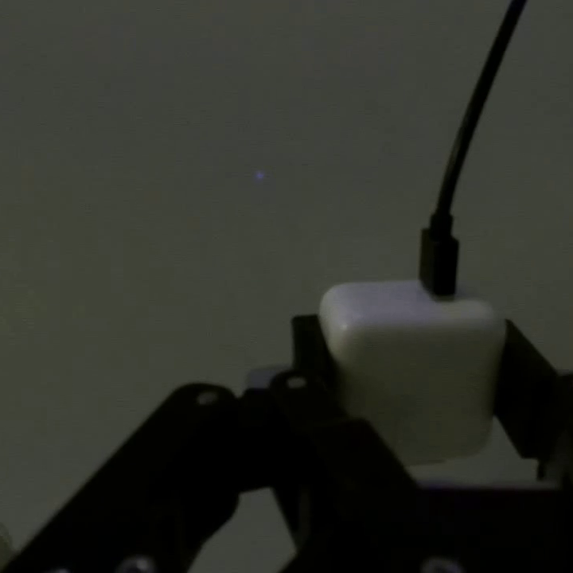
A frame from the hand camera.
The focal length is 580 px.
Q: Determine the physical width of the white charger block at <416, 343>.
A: 4.2 centimetres
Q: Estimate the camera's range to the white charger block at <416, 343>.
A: 14.7 centimetres
